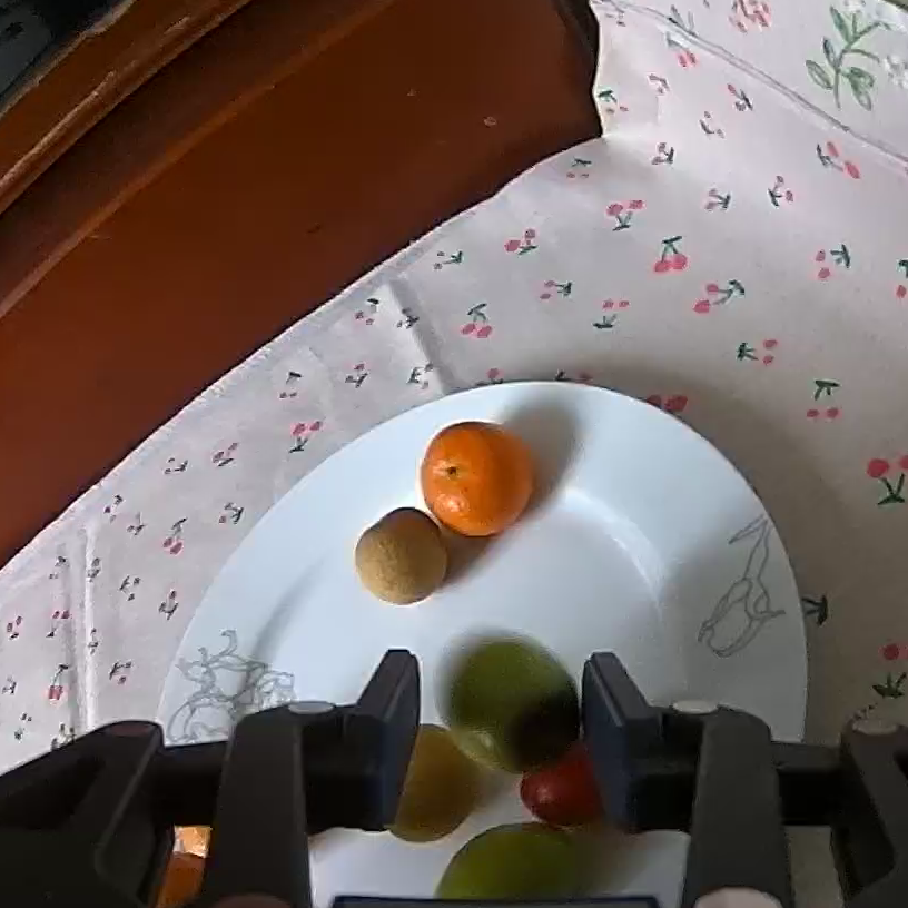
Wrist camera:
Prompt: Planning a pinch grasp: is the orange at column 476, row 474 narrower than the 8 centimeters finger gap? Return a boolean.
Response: True

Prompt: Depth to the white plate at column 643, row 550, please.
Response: 21.6 centimeters or so.

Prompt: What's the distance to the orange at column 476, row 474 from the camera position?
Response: The camera is 23.1 centimeters from the orange at column 476, row 474.

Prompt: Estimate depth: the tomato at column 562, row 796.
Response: Roughly 17.2 centimeters.

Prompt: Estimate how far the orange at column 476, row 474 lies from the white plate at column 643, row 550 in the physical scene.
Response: They're about 5.1 centimeters apart.

